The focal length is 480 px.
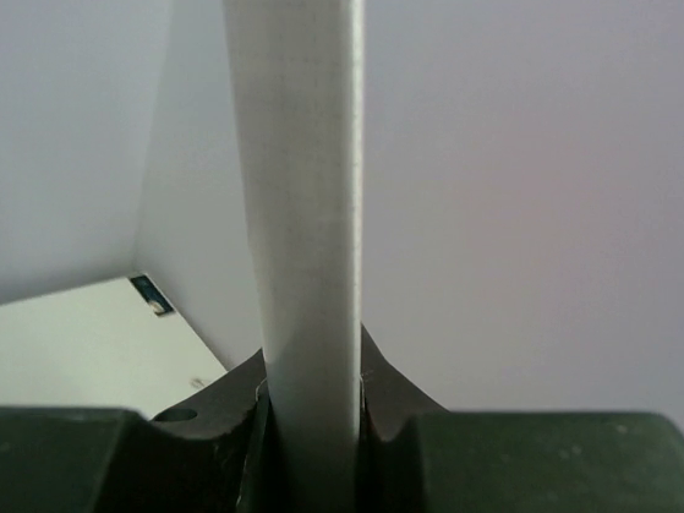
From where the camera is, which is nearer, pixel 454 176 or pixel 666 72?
pixel 666 72

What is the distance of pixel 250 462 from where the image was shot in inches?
2.42

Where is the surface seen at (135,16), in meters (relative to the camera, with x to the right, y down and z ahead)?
(-0.275, -0.318, 0.645)

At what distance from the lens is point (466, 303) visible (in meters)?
0.493

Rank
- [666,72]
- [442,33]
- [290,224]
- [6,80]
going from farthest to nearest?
[6,80] → [442,33] → [666,72] → [290,224]

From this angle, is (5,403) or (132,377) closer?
(5,403)

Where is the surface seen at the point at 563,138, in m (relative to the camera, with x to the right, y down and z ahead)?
(0.188, -0.100, 0.408)

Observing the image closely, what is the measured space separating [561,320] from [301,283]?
42.6 centimetres

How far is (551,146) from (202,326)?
0.622 meters

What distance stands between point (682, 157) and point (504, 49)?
0.554ft

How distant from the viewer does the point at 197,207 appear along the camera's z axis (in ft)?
2.449

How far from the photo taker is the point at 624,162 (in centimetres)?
38.2

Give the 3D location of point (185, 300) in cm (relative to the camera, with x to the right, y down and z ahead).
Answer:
(-27.4, 7.7, 83.6)

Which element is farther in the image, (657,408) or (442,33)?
(442,33)

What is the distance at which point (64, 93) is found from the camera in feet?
2.103

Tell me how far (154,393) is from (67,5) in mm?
518

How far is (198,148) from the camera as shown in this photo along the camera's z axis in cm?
71.0

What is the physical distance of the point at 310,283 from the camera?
0.067 metres

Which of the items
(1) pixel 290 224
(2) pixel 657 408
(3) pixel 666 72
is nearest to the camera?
(1) pixel 290 224

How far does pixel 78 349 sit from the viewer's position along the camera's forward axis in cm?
71.1

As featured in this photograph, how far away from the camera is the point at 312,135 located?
2.28 inches

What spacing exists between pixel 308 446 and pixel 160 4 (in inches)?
28.78

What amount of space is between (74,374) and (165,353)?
0.437 feet
